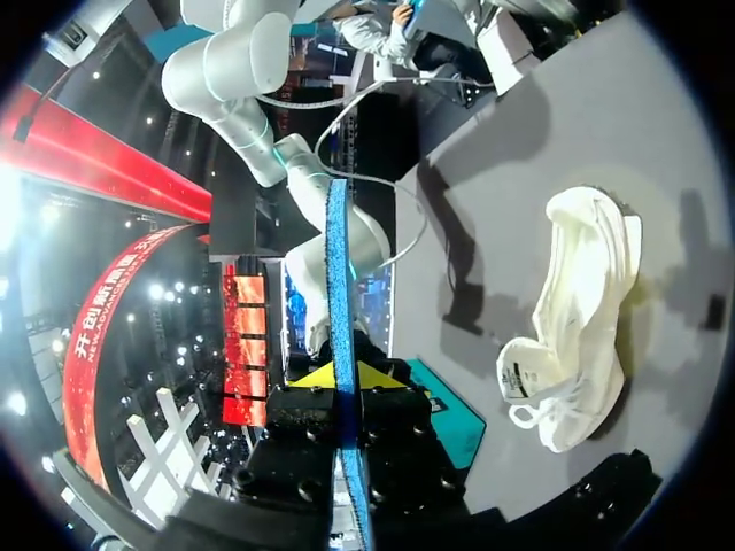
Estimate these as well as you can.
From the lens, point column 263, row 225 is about two hundred thirty-one centimetres away.
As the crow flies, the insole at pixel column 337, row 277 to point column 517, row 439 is forty-two centimetres.
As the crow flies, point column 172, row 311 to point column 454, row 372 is five hundred forty-three centimetres.
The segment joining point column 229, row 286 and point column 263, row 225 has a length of three hundred seventy-eight centimetres.
